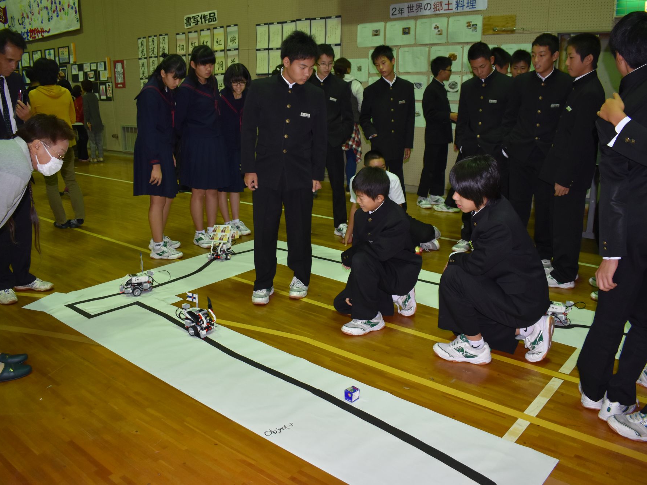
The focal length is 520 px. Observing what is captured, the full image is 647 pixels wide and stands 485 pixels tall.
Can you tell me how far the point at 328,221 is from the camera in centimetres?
562

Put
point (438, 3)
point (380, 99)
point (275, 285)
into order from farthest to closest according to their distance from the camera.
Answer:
point (438, 3), point (380, 99), point (275, 285)

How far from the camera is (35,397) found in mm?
2319

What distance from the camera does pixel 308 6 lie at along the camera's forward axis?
7.80m

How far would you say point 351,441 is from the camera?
2.01 meters

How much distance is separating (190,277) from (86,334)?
1072 millimetres

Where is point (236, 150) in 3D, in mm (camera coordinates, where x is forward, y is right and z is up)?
(4767, -810, 857)

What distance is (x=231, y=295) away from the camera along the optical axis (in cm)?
359

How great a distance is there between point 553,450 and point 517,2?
5.50 m

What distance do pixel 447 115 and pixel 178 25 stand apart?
20.1ft

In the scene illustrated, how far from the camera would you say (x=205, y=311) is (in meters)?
2.96

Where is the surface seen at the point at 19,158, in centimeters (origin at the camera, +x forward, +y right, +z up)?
(210, -125, 35)

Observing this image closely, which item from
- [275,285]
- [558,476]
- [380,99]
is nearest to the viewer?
[558,476]

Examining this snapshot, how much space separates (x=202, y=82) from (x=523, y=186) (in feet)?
8.90

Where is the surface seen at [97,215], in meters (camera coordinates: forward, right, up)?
(5.96, -2.63, 0.31)

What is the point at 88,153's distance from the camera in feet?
37.0

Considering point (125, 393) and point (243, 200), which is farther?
point (243, 200)

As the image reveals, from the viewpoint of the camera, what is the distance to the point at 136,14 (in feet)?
34.2

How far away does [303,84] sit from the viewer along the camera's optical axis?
10.7ft

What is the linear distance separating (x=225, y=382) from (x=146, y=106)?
2.46 meters

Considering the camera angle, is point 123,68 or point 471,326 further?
point 123,68

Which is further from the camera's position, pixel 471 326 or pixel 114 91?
pixel 114 91

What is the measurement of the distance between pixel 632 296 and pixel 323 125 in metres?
2.09
